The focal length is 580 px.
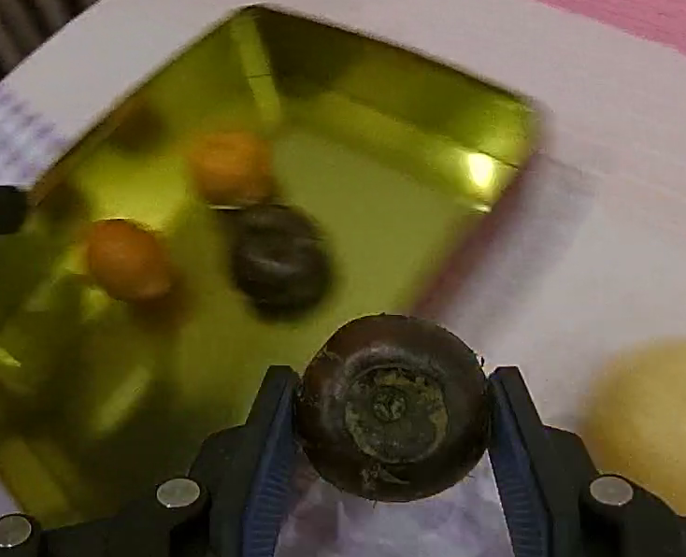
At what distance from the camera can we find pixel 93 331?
0.244m

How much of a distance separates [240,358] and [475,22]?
22.9cm

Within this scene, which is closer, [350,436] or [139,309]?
[350,436]

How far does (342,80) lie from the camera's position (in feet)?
0.912

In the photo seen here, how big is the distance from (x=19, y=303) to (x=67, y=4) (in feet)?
3.261

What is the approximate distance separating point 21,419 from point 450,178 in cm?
22.4

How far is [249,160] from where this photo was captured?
0.798 ft

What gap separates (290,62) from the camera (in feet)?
0.964

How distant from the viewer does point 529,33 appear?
0.293 metres

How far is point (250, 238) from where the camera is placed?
22.1 cm

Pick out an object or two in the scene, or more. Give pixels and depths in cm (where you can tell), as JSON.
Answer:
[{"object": "pale fruit", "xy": [678, 425], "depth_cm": 13.7}, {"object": "dark round fruit", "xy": [391, 407], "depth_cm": 10.6}, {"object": "gold tin", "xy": [488, 200]}]

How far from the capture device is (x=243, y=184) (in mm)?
244

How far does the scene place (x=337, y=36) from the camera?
0.821ft

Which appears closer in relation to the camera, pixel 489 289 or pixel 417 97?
pixel 489 289

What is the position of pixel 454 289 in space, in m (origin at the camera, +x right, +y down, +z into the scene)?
(0.038, 0.004, 0.196)

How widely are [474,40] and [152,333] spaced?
0.749ft

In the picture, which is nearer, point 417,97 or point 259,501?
point 259,501

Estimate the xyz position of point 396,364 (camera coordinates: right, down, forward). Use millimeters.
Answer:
(10, 16, 108)
